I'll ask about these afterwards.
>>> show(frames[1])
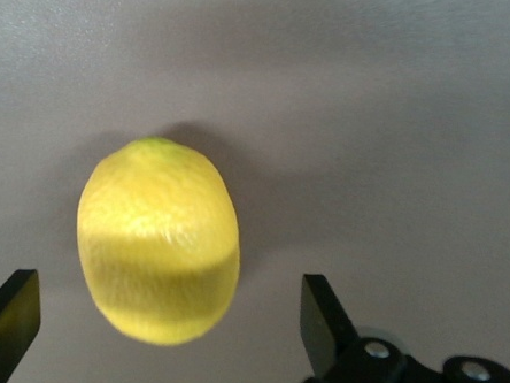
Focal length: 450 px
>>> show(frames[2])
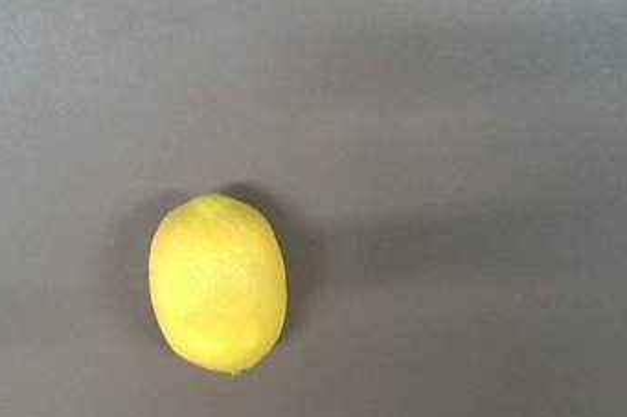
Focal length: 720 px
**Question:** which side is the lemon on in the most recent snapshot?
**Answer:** left

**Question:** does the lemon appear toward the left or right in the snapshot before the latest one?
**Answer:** left

